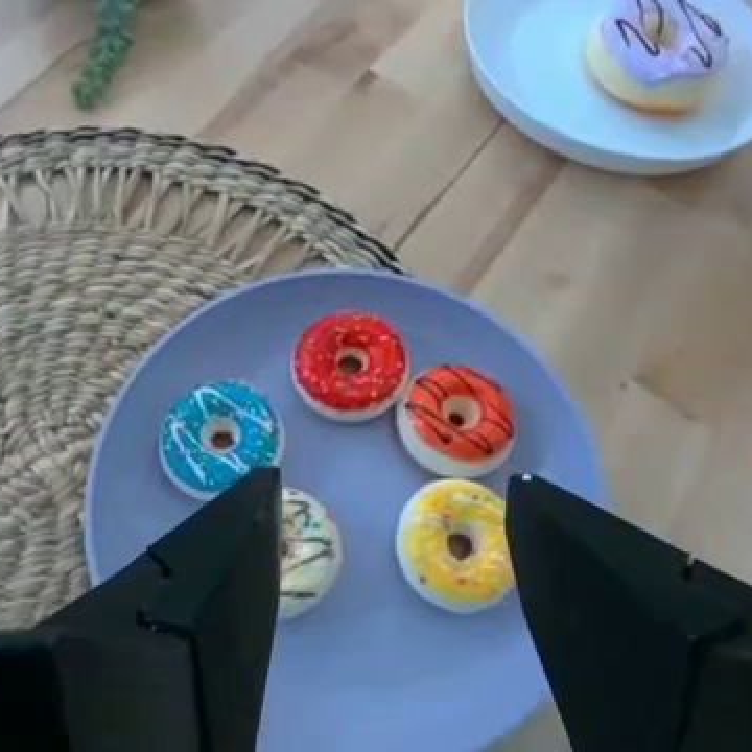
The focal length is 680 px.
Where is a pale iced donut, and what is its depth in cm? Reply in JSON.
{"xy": [669, 40], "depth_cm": 39.9}
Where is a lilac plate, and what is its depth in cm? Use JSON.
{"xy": [138, 471], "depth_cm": 26.7}
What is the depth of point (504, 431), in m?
0.281
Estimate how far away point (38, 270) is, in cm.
32.6
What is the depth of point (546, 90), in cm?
41.2
